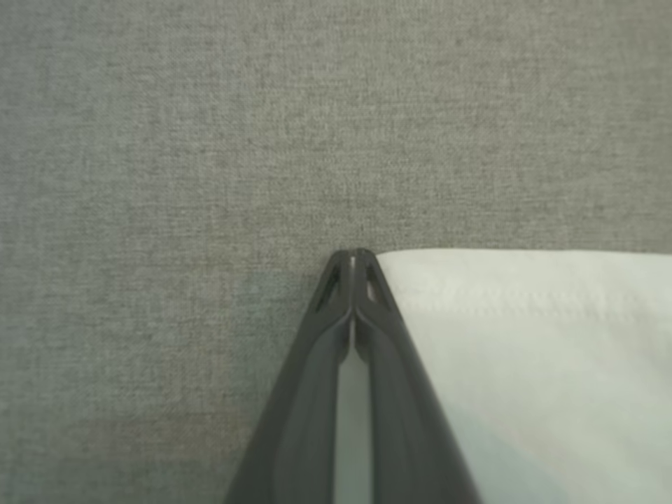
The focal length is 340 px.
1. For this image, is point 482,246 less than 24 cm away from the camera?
yep
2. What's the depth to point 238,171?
9.6 cm.
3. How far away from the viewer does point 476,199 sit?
Approximately 9.6 cm.
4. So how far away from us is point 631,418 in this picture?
9.0 cm, roughly.
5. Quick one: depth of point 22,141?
The depth is 9.7 cm.
